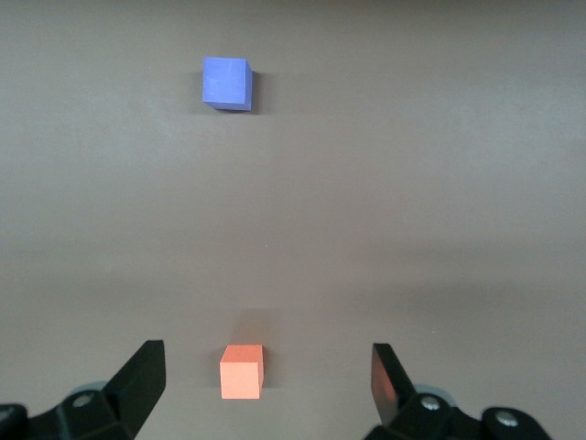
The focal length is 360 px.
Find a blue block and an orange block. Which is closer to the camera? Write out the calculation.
Blue block: at (226, 75), depth ≈ 48.7 cm
Orange block: at (241, 364), depth ≈ 55.9 cm
Depths: 48.7 < 55.9
Answer: blue block
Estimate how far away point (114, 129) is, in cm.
55.7
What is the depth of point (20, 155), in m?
0.56
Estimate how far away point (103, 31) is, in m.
0.54
